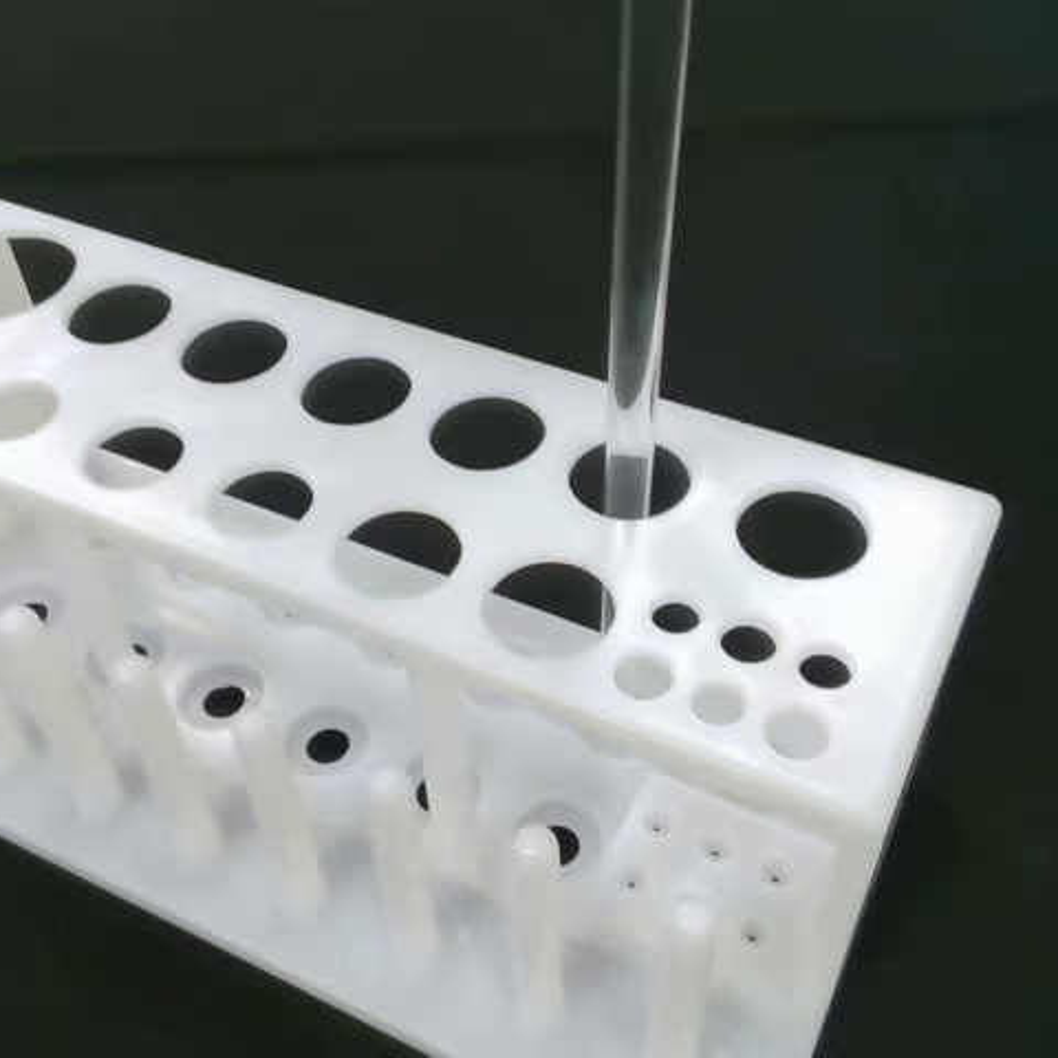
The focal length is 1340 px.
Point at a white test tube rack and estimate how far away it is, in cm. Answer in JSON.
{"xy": [415, 638], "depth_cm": 21.7}
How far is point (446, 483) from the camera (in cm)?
24.0
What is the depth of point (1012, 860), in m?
0.28
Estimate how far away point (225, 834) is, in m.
0.29
